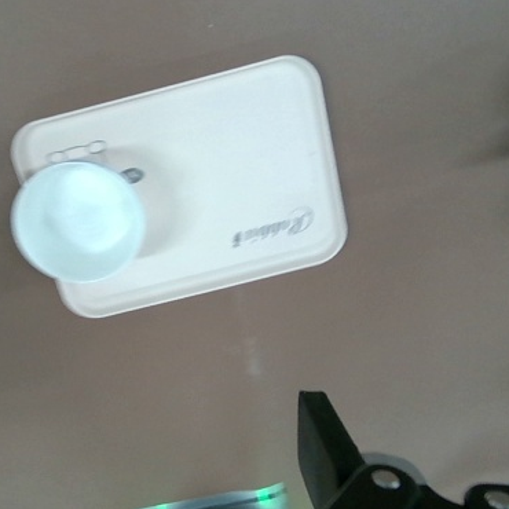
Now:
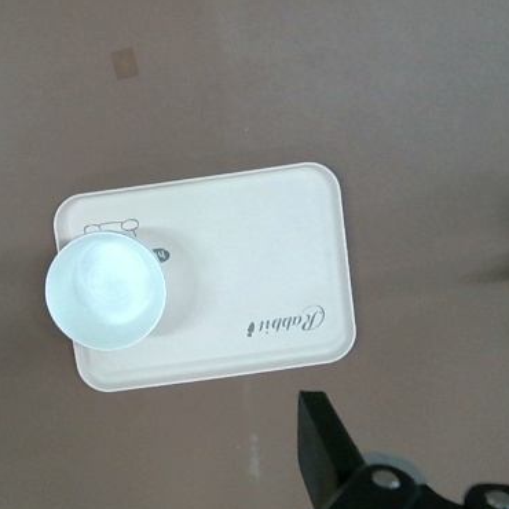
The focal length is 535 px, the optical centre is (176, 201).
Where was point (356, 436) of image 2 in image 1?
[352, 329]
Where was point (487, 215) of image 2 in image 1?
[481, 91]
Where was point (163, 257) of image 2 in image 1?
[136, 178]
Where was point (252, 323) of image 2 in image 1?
[238, 234]
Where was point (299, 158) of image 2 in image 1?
[272, 52]
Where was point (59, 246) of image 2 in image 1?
[22, 179]
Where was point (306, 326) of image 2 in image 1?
[294, 230]
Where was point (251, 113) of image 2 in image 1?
[214, 6]
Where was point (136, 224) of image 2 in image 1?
[103, 146]
